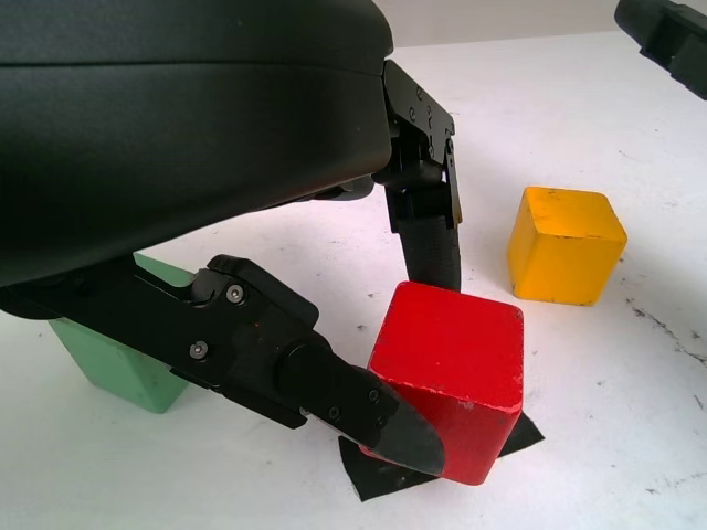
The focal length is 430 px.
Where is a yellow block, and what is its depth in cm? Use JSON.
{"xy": [568, 240], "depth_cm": 21.4}
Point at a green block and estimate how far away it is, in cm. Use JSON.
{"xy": [112, 364], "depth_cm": 17.7}
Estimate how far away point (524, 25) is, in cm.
60.0
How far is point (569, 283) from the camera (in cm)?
23.0
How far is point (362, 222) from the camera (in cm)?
29.4
